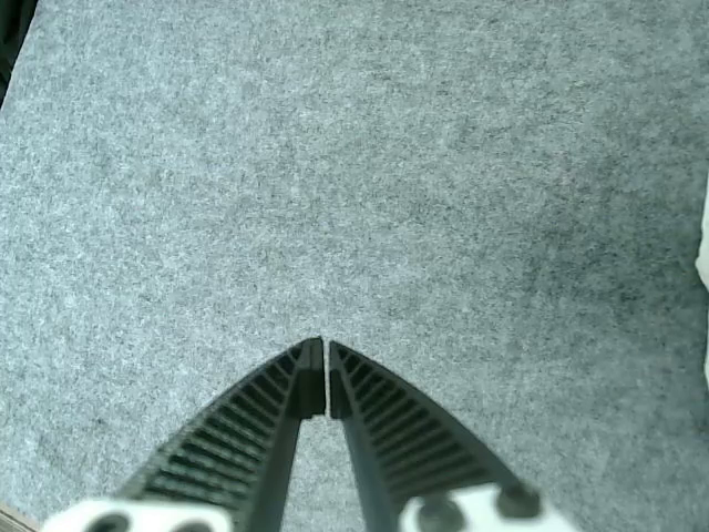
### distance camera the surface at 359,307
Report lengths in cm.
~27 cm

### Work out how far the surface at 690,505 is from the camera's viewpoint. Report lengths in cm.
~22 cm

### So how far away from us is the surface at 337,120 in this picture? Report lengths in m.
~0.29 m

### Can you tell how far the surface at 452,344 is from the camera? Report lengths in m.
~0.26 m

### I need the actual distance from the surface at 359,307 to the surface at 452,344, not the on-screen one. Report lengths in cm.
~5 cm

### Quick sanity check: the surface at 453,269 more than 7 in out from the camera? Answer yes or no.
yes

